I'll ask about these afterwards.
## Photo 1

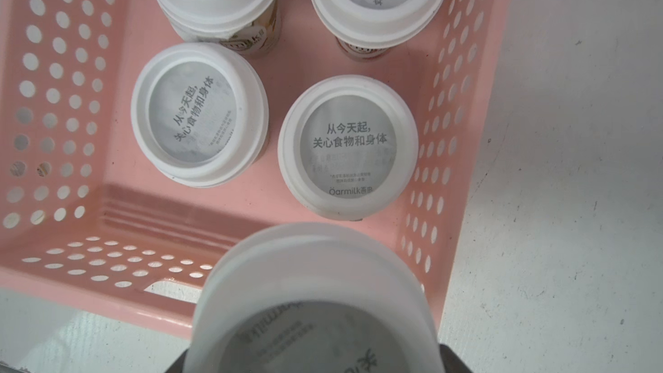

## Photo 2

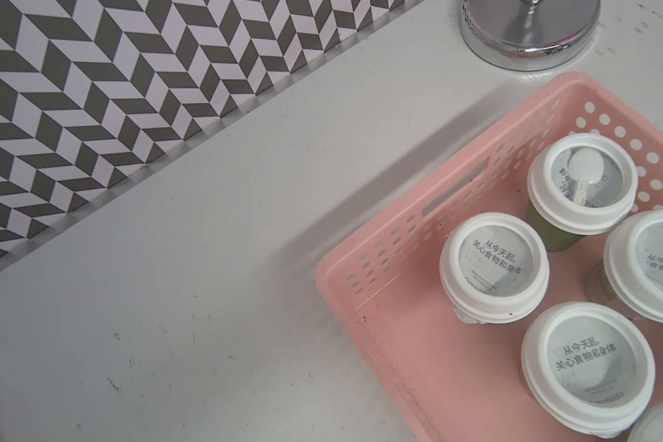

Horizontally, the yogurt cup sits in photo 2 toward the right.
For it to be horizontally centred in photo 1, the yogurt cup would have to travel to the right.
